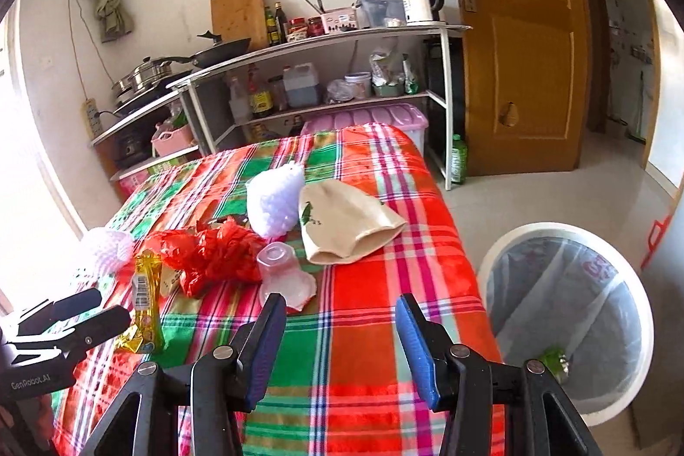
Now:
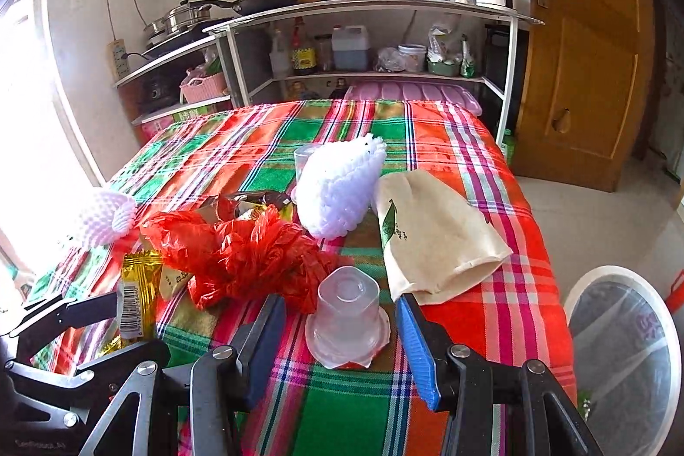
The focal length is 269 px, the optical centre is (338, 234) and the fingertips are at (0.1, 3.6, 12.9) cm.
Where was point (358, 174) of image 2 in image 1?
[284, 189]
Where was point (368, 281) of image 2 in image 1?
[288, 248]
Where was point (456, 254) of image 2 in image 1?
[358, 229]
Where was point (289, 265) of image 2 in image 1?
[242, 249]
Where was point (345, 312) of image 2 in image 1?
[272, 265]
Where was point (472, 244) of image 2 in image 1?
[372, 221]
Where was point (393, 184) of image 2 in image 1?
[310, 191]
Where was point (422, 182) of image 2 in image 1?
[332, 185]
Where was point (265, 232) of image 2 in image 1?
[226, 232]
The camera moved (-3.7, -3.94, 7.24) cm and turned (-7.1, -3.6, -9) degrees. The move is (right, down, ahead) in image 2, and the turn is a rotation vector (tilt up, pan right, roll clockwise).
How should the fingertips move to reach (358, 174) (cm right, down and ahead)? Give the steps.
Match in image 1: (284, 189)
Lens distortion: small
Without the rotation = (284, 189) rotated by (7.1, 3.6, 9) degrees = (310, 148)
Disparity in x = 310 − 358 = -48 px
Pixels from centre = 310 − 338 = -28 px
Depth = (focal length × move right − pixels from centre × move ahead) ÷ disparity = (269 × (-3.7) − (-28) × 7.24) ÷ (-48) = (-995.3 − (-202.72)) ÷ (-48) = -792.58 ÷ (-48) = 16.5 cm
Right of the camera = (x − centre x) × depth ÷ focal length = (358 − 338) × 16.5 ÷ 269 = 1.2 cm
Down from the camera = (y − centre y) × depth ÷ focal length = (174 − 234) × 16.5 ÷ 269 = -3.7 cm
From the fingertips = (right, down, depth) − fingertips = (1.2, -3.7, 16.5) − (0.1, 3.6, 12.9) = (1.1, -7.3, 3.6) cm
Between the fingers? no
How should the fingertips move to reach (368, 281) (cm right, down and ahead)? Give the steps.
Match in image 1: (288, 248)
Lens distortion: small
Without the rotation = (288, 248) rotated by (7.1, 3.6, 9) degrees = (306, 208)
Disparity in y = 208 − 281 = -73 px
Pixels from centre = 208 − 234 = -26 px
Depth = (focal length × move down − pixels from centre × move ahead) ÷ disparity = (269 × (-3.94) − (-26) × 7.24) ÷ (-73) = (-1059.86 − (-188.24)) ÷ (-73) = -871.62 ÷ (-73) = 11.9 cm
Right of the camera = (x − centre x) × depth ÷ focal length = (368 − 338) × 11.9 ÷ 269 = 1.3 cm
Down from the camera = (y − centre y) × depth ÷ focal length = (281 − 234) × 11.9 ÷ 269 = 2.1 cm
From the fingertips = (right, down, depth) − fingertips = (1.3, 2.1, 11.9) − (0.1, 3.6, 12.9) = (1.2, -1.5, -1.0) cm
Between the fingers? maybe
